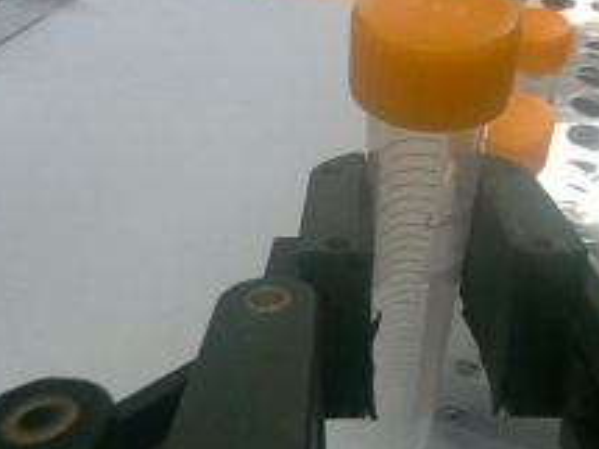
> I'm wondering how far the tube at column 422, row 224 is from pixel column 580, row 1. Use cm.
27.6
> Can you tell if the tube at column 422, row 224 is more than 6.2 cm away from the camera? Return a boolean.
True
> Straight-line distance, pixel column 572, row 126 to pixel column 380, row 157 in cm?
17.4
> If you stretched a string from pixel column 118, row 115 straight to pixel column 243, row 126, how long would it be in cm?
7.6
